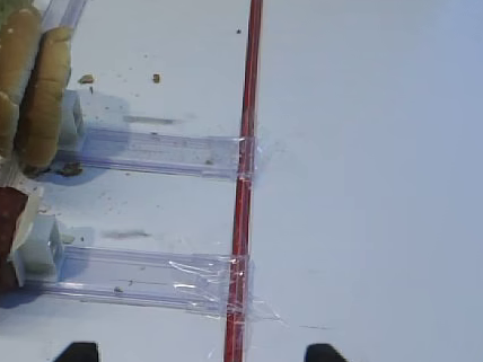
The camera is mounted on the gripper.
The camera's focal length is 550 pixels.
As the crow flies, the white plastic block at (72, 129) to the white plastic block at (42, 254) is 11.0 centimeters.
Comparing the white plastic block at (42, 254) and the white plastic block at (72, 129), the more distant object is the white plastic block at (72, 129).
